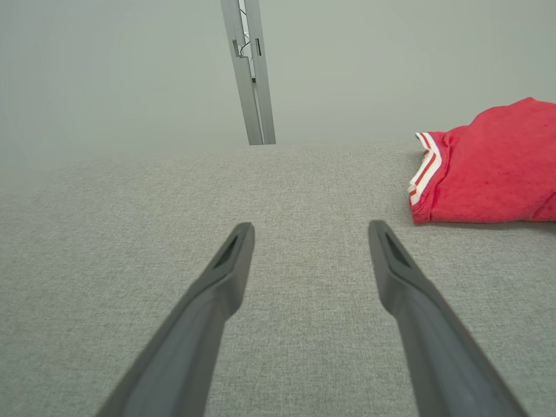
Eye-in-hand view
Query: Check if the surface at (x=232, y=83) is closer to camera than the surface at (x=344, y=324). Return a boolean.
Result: false
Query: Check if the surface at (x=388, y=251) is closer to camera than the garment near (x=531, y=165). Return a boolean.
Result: true
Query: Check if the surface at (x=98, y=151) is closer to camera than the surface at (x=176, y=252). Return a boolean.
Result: false
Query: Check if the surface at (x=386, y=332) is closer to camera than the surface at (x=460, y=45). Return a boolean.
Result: true
